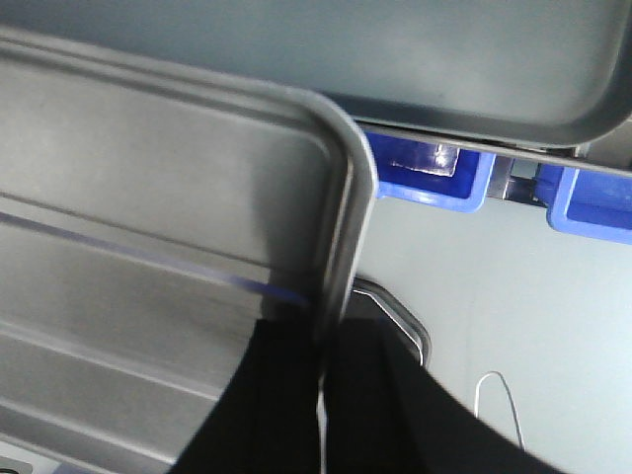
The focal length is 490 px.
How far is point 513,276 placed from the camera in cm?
90.3

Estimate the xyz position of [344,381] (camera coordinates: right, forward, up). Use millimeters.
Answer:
(5, 92, -30)

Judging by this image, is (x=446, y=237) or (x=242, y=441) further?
(x=446, y=237)

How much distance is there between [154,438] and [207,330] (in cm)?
5.2

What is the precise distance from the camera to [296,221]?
0.403 ft

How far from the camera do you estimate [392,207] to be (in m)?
1.016

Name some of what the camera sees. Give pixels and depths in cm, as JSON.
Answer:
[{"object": "duller grey plain tray", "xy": [395, 58], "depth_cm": 22.1}]

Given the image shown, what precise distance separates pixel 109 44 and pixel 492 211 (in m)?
0.854

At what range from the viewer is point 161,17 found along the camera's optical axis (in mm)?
229

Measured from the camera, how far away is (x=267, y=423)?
0.261 feet

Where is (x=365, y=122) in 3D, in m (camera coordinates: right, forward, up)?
(0.023, 0.230, 0.045)

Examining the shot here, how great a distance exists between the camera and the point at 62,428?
178 millimetres

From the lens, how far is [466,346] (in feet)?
3.032

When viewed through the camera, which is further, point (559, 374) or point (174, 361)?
point (559, 374)

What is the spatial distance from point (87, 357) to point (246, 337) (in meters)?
0.063

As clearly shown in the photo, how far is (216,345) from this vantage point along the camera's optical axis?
0.151m

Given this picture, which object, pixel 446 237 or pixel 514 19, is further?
pixel 446 237

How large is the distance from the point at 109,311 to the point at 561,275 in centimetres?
88.9
